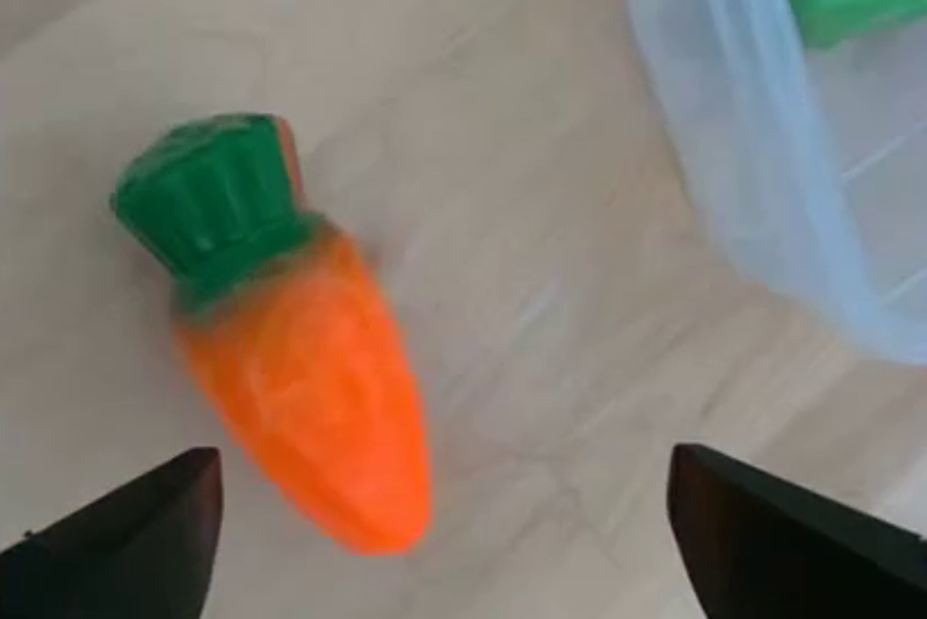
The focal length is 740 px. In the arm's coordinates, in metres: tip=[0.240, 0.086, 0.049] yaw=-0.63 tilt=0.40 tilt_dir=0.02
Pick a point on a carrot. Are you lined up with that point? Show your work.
Carrot: pixel (286, 323)
Going straight down, the gripper lands at: (374, 427)
Offset right in the image ~ -0.017 m
Offset up in the image ~ 0.020 m
Image right, in the arm's axes = (cos(yaw), sin(yaw)) = (cos(-0.63), sin(-0.63)) = (0.808, -0.589)
Image up, in the arm's axes = (-sin(yaw), cos(yaw)) = (0.589, 0.808)
Move = offset right * image right + offset up * image up = -0.017 * (0.808, -0.589) + 0.020 * (0.589, 0.808) = (-0.002, 0.026) m
Goal = tip + move = (0.240, 0.086) + (-0.002, 0.026) = (0.238, 0.112) m
Distance to move = sqrt((-0.002)**2 + 0.026**2) = 0.026 m
Lined up (within 0.02 m)? 0.026 >= 0.02, so no
